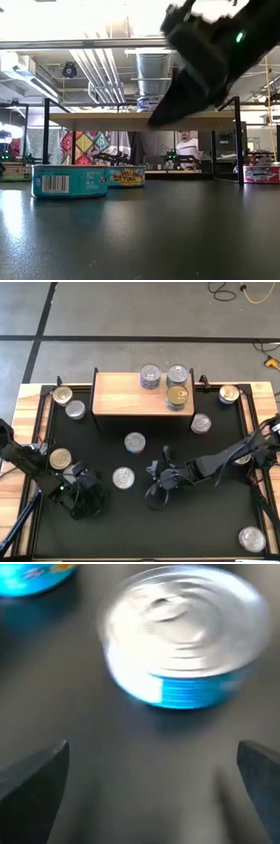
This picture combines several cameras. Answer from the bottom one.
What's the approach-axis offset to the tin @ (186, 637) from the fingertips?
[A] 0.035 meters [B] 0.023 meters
A

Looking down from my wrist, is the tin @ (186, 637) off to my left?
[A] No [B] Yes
A

